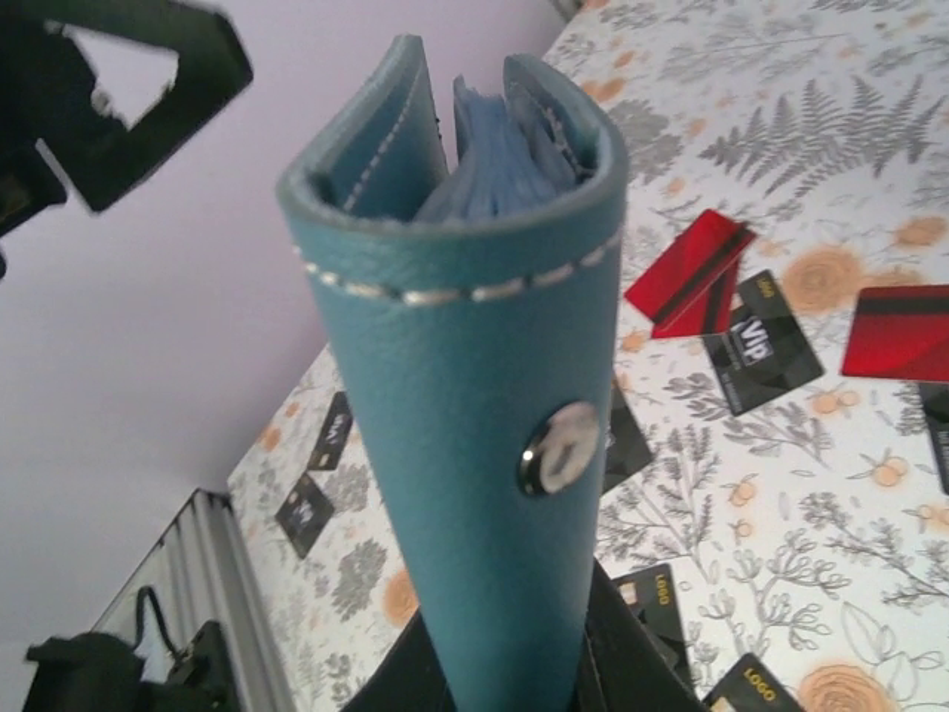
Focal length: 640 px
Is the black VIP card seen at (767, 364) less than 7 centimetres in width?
Yes.

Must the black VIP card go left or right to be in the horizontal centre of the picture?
left

